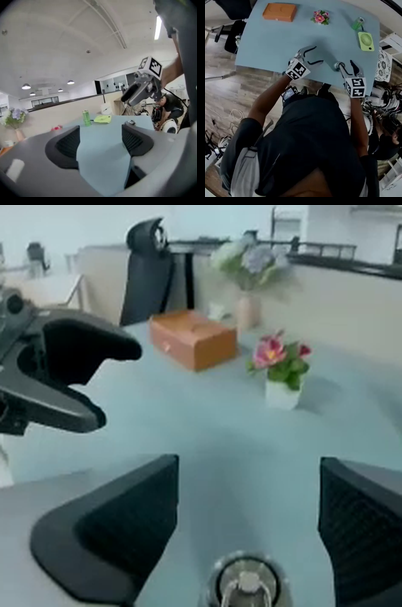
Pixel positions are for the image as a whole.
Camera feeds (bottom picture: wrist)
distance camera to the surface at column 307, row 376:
0.594 m
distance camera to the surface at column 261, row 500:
0.356 m
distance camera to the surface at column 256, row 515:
0.339 m
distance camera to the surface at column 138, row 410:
0.539 m
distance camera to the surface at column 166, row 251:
0.960 m
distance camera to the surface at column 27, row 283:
1.916 m
